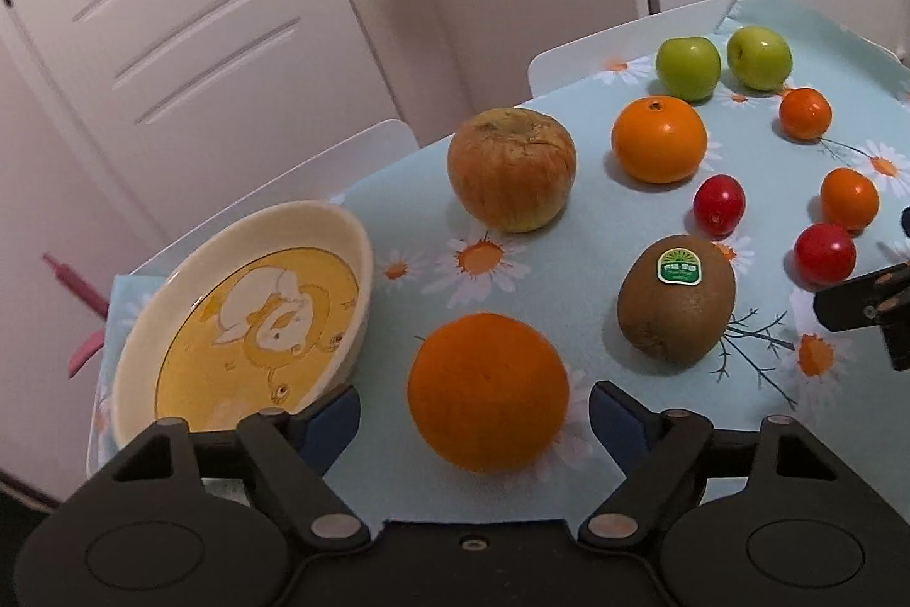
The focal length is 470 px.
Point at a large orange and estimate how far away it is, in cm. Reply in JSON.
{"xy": [489, 391], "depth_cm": 15.6}
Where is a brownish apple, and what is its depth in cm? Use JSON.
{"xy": [513, 170], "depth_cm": 22.4}
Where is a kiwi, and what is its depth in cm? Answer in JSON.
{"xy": [676, 299], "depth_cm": 16.7}
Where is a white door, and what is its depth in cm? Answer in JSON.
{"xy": [185, 6], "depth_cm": 79.9}
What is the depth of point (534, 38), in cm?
69.2
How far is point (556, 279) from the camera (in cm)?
23.9
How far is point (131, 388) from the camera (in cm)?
24.1
